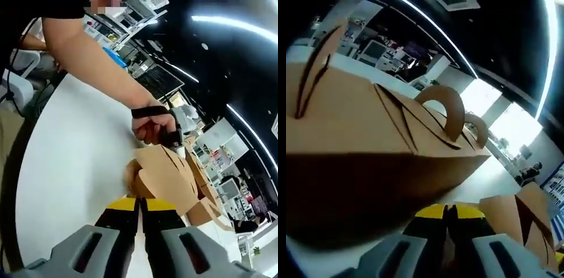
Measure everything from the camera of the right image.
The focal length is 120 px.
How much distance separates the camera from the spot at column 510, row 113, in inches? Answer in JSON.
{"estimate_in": 150.0}
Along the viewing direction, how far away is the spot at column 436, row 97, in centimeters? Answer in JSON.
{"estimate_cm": 10.5}
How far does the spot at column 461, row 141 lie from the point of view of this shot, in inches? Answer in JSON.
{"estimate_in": 4.7}
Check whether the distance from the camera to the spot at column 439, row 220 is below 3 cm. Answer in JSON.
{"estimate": false}
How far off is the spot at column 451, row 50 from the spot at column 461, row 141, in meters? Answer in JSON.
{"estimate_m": 5.625}
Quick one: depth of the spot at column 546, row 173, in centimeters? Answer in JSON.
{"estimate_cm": 263.3}
